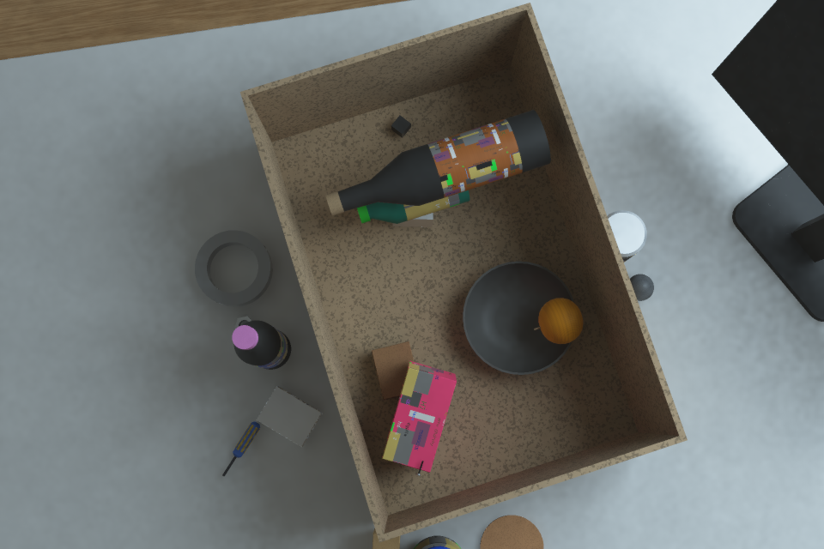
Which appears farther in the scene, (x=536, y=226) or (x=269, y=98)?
(x=536, y=226)

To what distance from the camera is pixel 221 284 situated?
143.6cm

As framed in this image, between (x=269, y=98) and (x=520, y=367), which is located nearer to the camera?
(x=269, y=98)

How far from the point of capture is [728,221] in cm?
145.0

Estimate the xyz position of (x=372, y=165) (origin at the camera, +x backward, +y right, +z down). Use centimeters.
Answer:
(-145.9, -5.9, -16.5)

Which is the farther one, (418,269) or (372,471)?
(418,269)

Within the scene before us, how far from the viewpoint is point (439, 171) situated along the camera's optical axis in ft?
4.125

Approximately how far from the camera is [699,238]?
144.7 cm

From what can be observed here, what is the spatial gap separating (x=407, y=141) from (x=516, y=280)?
0.270 meters

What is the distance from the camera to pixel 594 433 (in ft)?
4.600

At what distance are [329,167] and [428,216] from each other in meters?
0.184

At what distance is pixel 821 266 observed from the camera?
1.431 meters

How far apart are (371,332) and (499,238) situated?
239 mm

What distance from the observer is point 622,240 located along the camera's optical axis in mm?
1322

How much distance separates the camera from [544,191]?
1454mm

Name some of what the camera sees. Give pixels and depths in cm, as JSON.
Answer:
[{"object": "screwdriver", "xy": [244, 443], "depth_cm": 138.8}]

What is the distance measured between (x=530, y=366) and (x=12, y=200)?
2.686 feet

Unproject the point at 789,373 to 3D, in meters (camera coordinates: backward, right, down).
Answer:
(-1.418, 0.557, 0.146)
